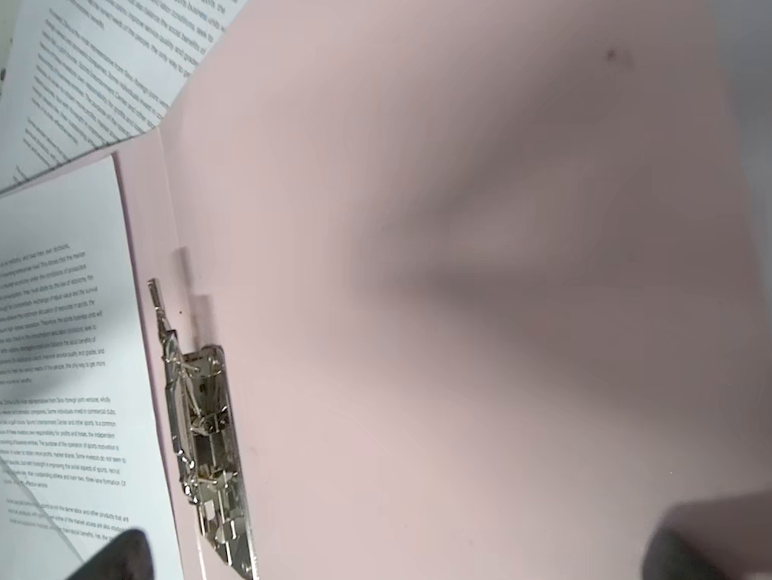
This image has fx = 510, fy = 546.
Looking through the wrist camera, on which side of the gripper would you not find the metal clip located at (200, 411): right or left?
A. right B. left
A
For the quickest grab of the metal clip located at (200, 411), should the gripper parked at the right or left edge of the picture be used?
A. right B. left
B
